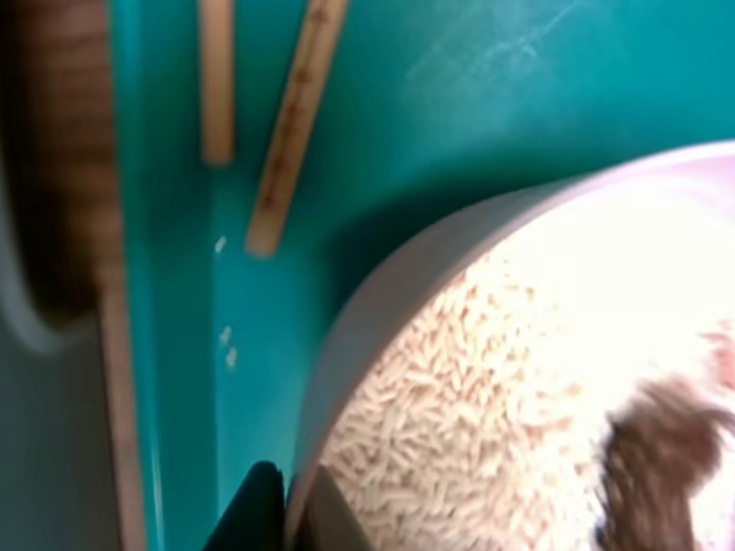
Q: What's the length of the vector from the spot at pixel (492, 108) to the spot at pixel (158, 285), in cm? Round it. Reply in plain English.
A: ~8 cm
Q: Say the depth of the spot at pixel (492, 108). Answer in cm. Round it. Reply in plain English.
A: 13 cm, roughly.
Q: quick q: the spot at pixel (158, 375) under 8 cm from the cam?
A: no
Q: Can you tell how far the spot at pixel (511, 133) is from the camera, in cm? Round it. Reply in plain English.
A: The spot at pixel (511, 133) sits about 13 cm away.
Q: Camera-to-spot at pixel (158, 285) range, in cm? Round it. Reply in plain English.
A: 13 cm or so.
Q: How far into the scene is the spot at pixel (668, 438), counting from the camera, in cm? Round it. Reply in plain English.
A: That's 14 cm.
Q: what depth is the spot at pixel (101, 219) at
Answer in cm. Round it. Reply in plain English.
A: It's 12 cm away.
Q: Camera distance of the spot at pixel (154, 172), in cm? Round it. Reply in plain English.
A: Estimated at 12 cm.
